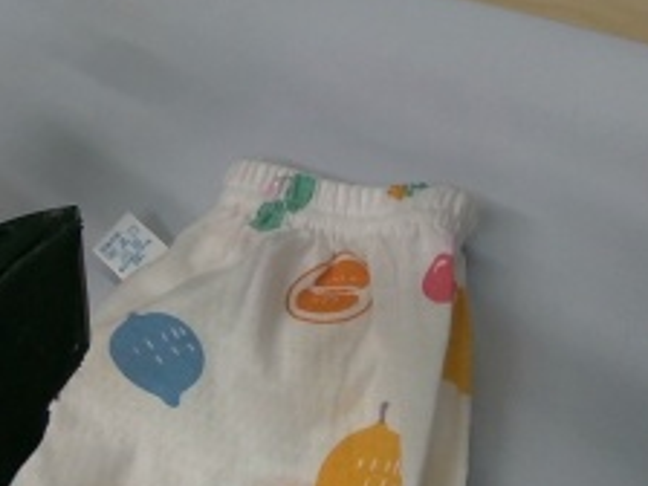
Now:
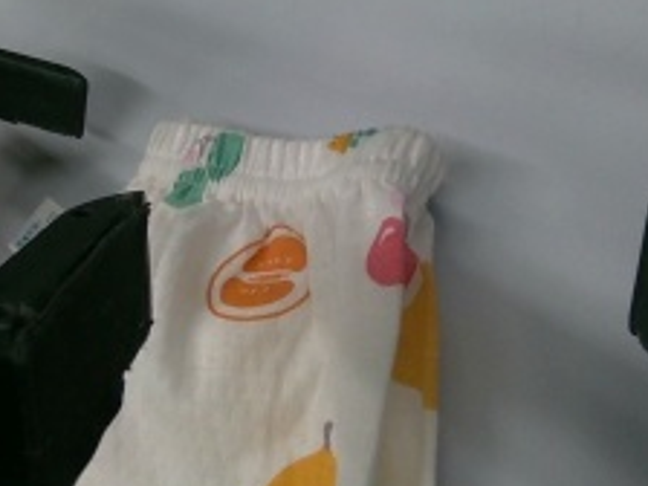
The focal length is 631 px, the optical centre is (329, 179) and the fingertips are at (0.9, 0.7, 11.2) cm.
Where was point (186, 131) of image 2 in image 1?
[266, 170]
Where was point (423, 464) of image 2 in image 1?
[458, 435]
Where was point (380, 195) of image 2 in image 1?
[434, 235]
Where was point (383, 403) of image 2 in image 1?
[436, 388]
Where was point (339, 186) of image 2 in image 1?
[400, 226]
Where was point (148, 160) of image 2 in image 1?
[232, 189]
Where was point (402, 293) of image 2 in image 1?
[451, 309]
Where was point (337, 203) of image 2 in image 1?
[397, 239]
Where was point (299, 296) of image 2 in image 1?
[362, 307]
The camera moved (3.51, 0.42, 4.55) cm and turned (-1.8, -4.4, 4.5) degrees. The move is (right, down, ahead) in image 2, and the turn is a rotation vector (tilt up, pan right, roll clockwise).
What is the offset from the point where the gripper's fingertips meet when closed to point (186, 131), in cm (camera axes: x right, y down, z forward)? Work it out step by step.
Match in image 1: (266, 170)
Lens distortion: small
With the camera's turn undone = (266, 170) rotated by (1.8, 4.4, -4.5) degrees = (313, 153)
Shift in x = 313 - 186 = 127 px
Pixels from centre = 313 - 329 = -16 px
Depth = (focal length * move right - pixels from centre * move ahead) / shift = (631 * 3.51 - (-16) * 4.55) / 127 = (2214.81 - (-72.8)) / 127 = 2287.61 / 127 = 18.0 cm
Right of the camera = (x - centre x) * depth / focal length = (186 - 329) * 18.0 / 631 = -4.1 cm
Down from the camera = (y - centre y) * depth / focal length = (131 - 179) * 18.0 / 631 = -1.4 cm
From the fingertips = (right, down, depth) - fingertips = (-4.1, -1.4, 18.0) - (0.9, 0.7, 11.2) = (-5.0, -2.1, 6.8) cm
Between the fingers? no
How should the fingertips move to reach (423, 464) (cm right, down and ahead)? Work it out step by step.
Match in image 1: (458, 435)
Lens distortion: small
With the camera's turn undone = (458, 435) rotated by (1.8, 4.4, -4.5) degrees = (527, 404)
Shift in x = 527 - 423 = 104 px
Pixels from centre = 527 - 329 = 198 px
Depth = (focal length * move right - pixels from centre * move ahead) / shift = (631 * 3.51 - 198 * 4.55) / 104 = (2214.81 - 900.9) / 104 = 1313.91 / 104 = 12.6 cm
Right of the camera = (x - centre x) * depth / focal length = (423 - 329) * 12.6 / 631 = 1.9 cm
Down from the camera = (y - centre y) * depth / focal length = (464 - 179) * 12.6 / 631 = 5.7 cm
From the fingertips = (right, down, depth) - fingertips = (1.9, 5.7, 12.6) - (0.9, 0.7, 11.2) = (1.0, 5.0, 1.4) cm
Between the fingers? no
